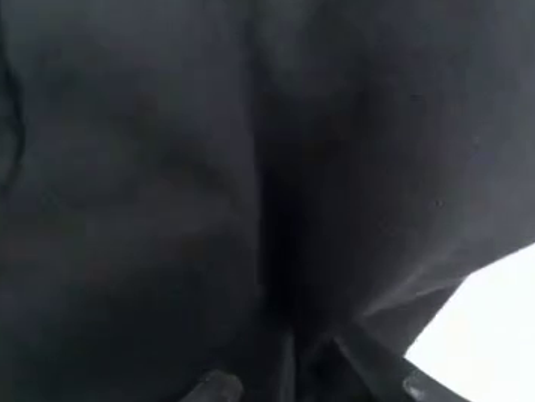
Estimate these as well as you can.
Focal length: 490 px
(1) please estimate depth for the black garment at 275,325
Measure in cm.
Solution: Measured from the camera, the black garment at 275,325 is 10 centimetres away.
